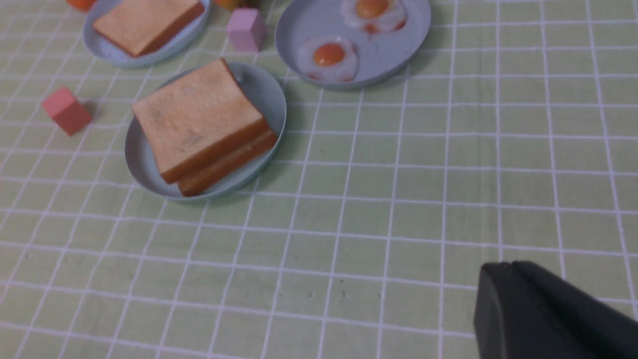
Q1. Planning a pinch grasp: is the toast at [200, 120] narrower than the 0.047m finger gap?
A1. no

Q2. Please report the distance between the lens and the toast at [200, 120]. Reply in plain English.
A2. From the viewpoint of this photo, the toast at [200, 120] is 47.6cm away.

